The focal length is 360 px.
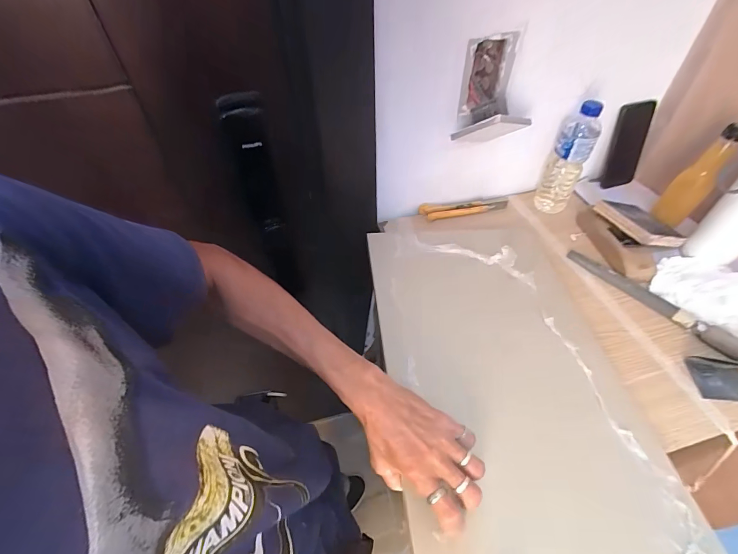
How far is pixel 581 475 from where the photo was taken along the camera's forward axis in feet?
1.33

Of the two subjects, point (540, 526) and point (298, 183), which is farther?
point (298, 183)

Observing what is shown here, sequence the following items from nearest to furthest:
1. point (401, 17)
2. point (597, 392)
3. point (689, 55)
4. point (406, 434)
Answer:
point (401, 17), point (406, 434), point (597, 392), point (689, 55)

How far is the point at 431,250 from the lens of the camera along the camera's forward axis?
2.109ft

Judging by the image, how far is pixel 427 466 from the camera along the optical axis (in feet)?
1.15

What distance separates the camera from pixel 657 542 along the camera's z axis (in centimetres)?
35.8

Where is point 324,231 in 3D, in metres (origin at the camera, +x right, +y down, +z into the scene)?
(-0.106, -0.110, 0.873)

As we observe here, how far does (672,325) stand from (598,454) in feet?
0.93

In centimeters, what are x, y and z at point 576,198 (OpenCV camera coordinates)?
(44.8, -16.9, 77.9)

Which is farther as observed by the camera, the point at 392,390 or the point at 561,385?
the point at 561,385

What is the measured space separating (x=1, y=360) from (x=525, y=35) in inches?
30.83

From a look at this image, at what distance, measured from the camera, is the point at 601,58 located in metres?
0.70

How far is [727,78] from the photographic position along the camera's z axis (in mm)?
654

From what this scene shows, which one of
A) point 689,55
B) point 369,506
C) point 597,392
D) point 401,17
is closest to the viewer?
point 401,17

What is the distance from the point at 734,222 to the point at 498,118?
0.41 metres

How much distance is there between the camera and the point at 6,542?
0.13m

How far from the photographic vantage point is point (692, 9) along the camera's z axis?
25.10 inches

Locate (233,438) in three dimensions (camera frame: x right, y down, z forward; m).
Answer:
(-0.111, 0.133, 0.297)

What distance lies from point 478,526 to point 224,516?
0.27m

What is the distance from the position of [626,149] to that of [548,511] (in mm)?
795

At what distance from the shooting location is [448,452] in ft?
1.18

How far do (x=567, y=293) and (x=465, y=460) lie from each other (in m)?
0.38

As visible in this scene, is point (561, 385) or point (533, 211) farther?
point (533, 211)
